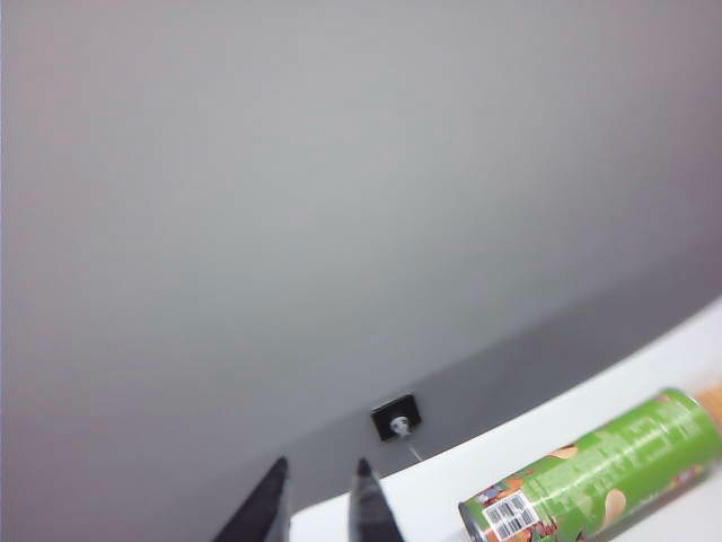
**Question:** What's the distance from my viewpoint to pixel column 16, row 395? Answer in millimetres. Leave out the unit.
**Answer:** 695

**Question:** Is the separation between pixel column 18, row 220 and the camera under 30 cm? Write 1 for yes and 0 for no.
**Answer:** 0

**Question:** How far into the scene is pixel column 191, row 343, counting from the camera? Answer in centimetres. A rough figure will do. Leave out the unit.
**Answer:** 75

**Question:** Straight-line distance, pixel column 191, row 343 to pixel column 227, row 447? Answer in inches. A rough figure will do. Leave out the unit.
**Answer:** 9

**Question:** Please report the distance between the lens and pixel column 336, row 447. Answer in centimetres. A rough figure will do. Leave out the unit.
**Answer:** 96

